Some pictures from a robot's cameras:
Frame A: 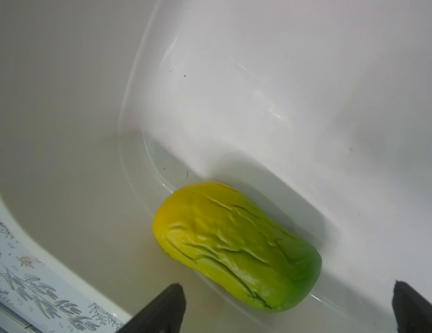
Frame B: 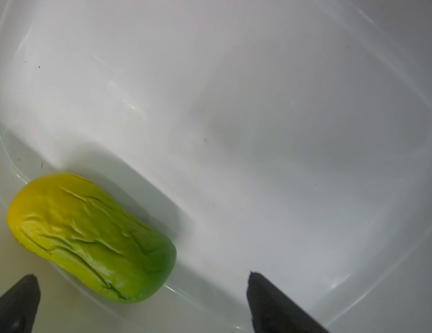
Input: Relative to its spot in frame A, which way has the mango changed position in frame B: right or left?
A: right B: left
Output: B
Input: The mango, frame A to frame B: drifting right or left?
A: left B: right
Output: A
